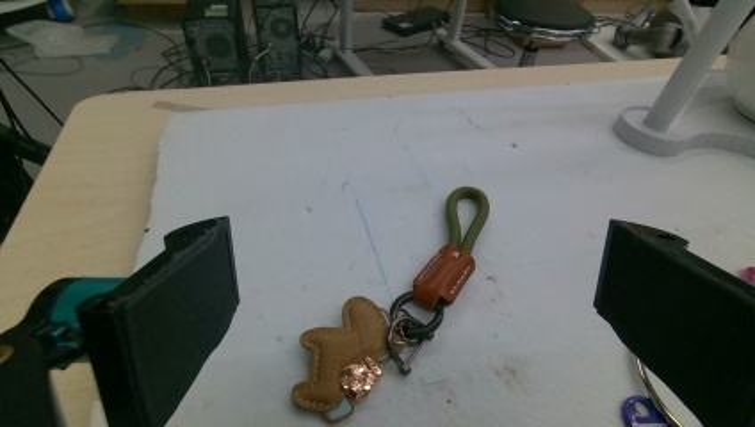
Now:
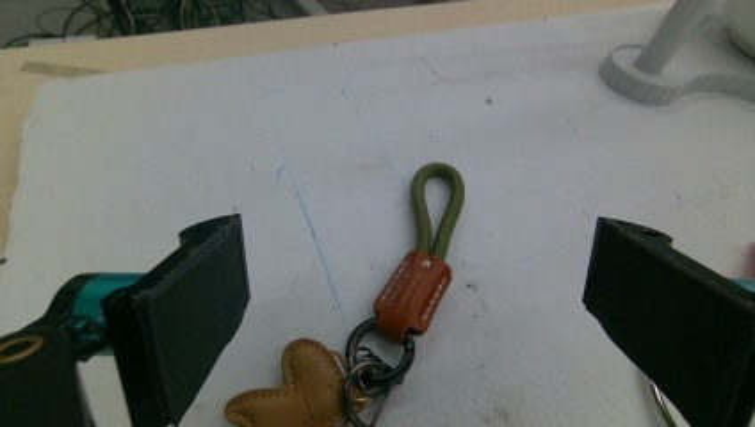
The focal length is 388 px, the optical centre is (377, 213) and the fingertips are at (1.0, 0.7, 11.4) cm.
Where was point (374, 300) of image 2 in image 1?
[413, 279]
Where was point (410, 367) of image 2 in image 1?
[439, 326]
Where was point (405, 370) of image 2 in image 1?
[434, 328]
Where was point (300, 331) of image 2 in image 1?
[355, 296]
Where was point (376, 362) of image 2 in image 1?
[412, 318]
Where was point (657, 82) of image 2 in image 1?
[662, 137]
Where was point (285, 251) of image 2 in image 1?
[346, 241]
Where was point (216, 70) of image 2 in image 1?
[295, 111]
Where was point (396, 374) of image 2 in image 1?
[427, 330]
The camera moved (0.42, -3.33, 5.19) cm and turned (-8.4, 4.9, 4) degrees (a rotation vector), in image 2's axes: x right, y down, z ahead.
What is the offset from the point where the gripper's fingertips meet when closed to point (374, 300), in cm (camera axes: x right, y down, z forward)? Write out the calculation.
In image 1: (413, 279)
Lens distortion: small
Corrected for the turn = (413, 279) rotated by (8.4, -4.9, -4) degrees = (382, 220)
Shift in y = 220 - 300 = -80 px
Pixels from centre = 220 - 213 = 7 px
Depth = (focal length * move down - pixels from centre * move ahead) / shift = (388 * (-3.33) - 7 * 5.19) / (-80) = (-1292.04 - 36.33) / (-80) = -1328.37 / (-80) = 16.6 cm
Right of the camera = (x - centre x) * depth / focal length = (374 - 377) * 16.6 / 388 = -0.1 cm
Down from the camera = (y - centre y) * depth / focal length = (300 - 213) * 16.6 / 388 = 3.7 cm
Offset = (right, down, depth) - fingertips = (-0.1, 3.7, 16.6) - (1.0, 0.7, 11.4) = (-1.1, 3.0, 5.2) cm
Between the fingers? no
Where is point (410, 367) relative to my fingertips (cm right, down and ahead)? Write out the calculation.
In image 1: (439, 326)
Lens distortion: small
Corrected for the turn = (439, 326) rotated by (8.4, -4.9, -4) degrees = (409, 262)
Shift in y = 262 - 367 = -105 px
Pixels from centre = 262 - 213 = 49 px
Depth = (focal length * move down - pixels from centre * move ahead) / shift = (388 * (-3.33) - 49 * 5.19) / (-105) = (-1292.04 - 254.31) / (-105) = -1546.35 / (-105) = 14.7 cm
Right of the camera = (x - centre x) * depth / focal length = (410 - 377) * 14.7 / 388 = 1.3 cm
Down from the camera = (y - centre y) * depth / focal length = (367 - 213) * 14.7 / 388 = 5.8 cm
Offset = (right, down, depth) - fingertips = (1.3, 5.8, 14.7) - (1.0, 0.7, 11.4) = (0.3, 5.1, 3.3) cm
Between the fingers? no
